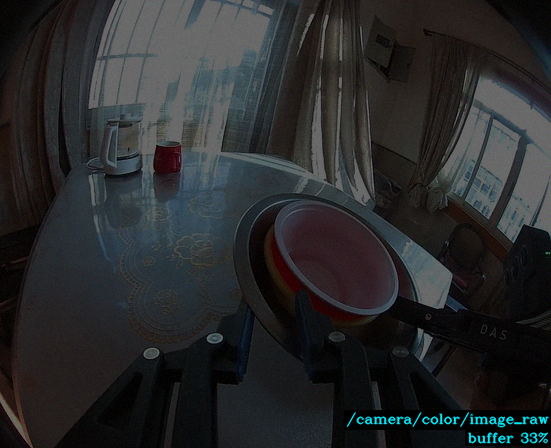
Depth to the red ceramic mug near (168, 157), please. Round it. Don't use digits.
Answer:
Twenty inches.
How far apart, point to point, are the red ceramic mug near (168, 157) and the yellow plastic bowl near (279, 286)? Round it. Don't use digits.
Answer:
Twenty-two inches.
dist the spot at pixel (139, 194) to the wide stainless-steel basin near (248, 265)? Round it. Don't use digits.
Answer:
Seventeen inches.
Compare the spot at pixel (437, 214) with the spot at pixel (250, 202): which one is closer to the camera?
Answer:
The spot at pixel (250, 202).
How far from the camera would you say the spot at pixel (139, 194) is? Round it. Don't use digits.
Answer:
Seventeen inches.
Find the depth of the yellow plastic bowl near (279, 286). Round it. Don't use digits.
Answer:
Five inches.
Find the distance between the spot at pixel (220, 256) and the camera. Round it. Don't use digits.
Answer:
Thirteen inches.
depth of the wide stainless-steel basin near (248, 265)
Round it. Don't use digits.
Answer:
Five inches.
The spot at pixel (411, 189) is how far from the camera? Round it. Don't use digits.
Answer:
Seventy-four inches.
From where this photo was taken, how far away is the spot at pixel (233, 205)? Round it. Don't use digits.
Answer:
Nineteen inches.
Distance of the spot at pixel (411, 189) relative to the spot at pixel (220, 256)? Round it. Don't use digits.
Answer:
Eighty-nine inches.
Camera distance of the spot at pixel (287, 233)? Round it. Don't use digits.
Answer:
Seven inches.
